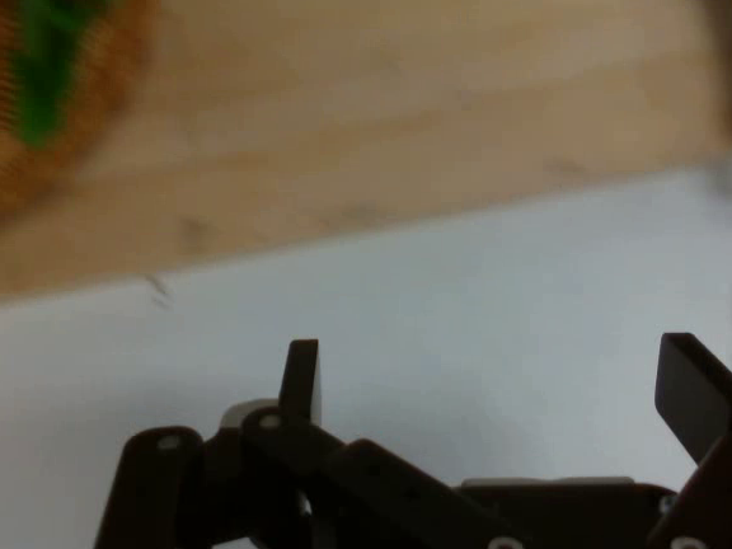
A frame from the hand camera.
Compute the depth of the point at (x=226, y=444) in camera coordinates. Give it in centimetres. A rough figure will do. 14 centimetres
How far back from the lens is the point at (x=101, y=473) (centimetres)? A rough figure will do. 32 centimetres
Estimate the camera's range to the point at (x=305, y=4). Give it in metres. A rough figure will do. 0.36 metres
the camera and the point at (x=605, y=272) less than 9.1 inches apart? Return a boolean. false
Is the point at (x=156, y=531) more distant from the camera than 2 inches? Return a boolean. true
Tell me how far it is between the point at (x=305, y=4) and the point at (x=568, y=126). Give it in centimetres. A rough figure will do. 13 centimetres
